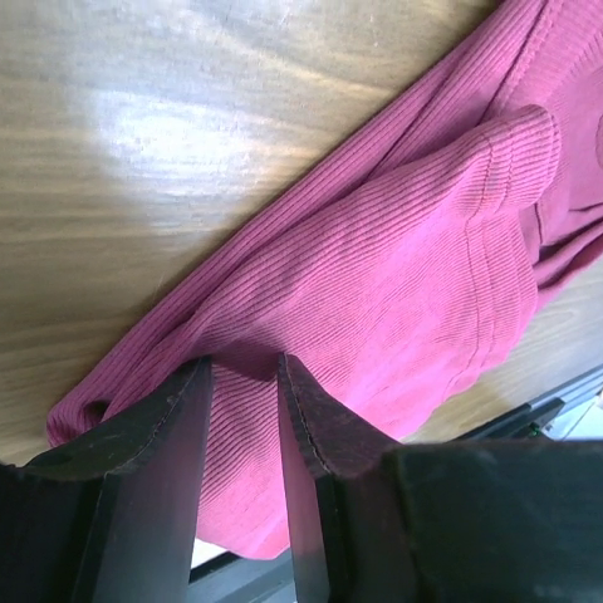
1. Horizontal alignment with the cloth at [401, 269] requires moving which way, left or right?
right
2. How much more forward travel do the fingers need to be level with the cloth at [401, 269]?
1 inch
